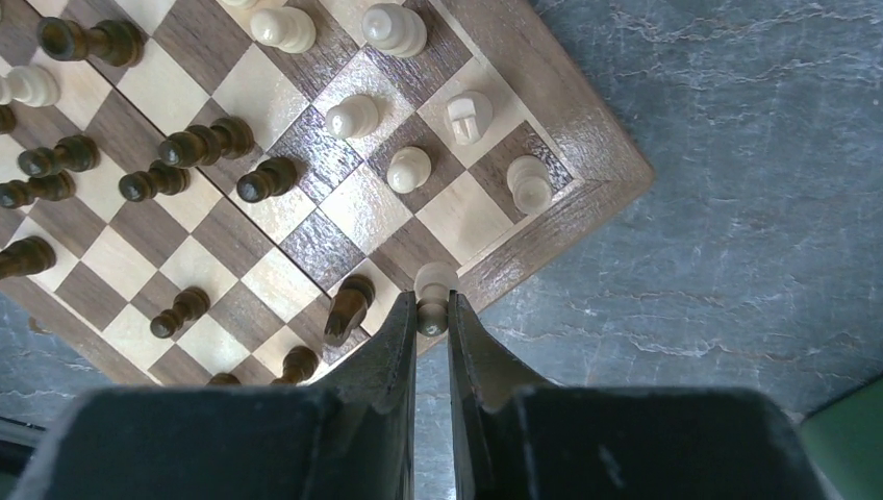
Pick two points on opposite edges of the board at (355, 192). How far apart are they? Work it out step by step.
Physical span: about 25.1 cm
Opposite edges: (77, 192), (641, 192)
Apparent span = 641 - 77 = 564 px
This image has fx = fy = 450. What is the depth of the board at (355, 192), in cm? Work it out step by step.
Depth = focal length * physical span / apparent span = 450 * 25.1 / 564 = 20.0 cm
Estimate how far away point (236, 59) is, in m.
0.18
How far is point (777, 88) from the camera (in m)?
0.18
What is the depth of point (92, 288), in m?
0.23
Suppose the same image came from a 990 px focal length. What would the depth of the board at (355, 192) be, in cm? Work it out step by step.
Depth = focal length * physical span / apparent span = 990 * 25.1 / 564 = 44.1 cm
